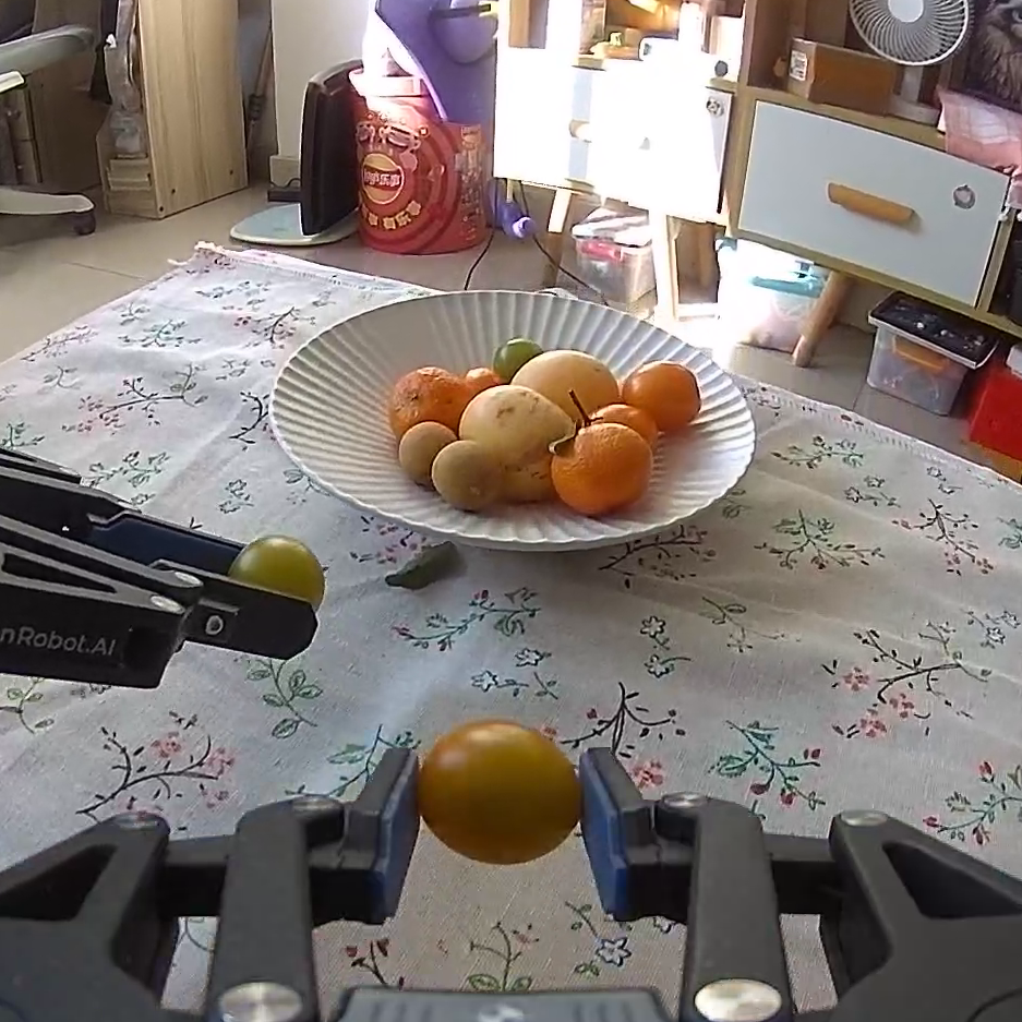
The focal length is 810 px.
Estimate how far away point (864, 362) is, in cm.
118.6
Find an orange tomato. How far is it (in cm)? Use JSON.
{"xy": [658, 388], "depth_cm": 34.5}
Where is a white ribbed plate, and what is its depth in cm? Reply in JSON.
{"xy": [331, 393], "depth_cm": 36.1}
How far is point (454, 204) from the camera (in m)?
1.378
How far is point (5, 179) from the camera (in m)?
1.679
